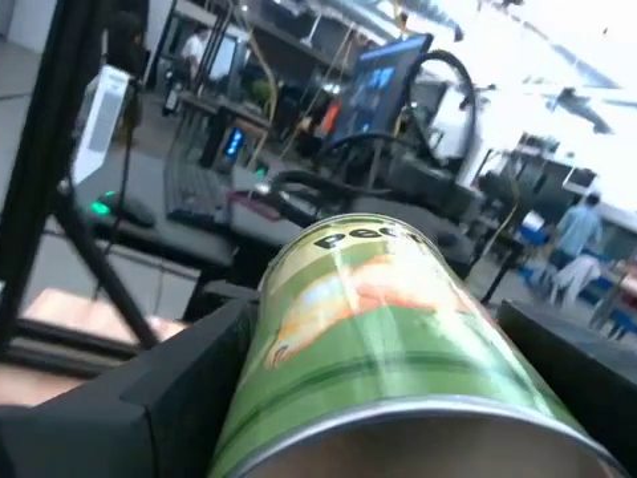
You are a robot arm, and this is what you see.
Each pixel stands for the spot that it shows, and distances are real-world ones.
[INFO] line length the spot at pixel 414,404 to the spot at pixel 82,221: 52 cm
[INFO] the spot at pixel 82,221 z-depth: 49 cm
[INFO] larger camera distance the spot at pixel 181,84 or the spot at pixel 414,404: the spot at pixel 181,84
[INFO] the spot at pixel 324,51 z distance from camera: 440 cm
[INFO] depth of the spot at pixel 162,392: 6 cm
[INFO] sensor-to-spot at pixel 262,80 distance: 431 cm
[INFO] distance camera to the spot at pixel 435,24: 440 cm
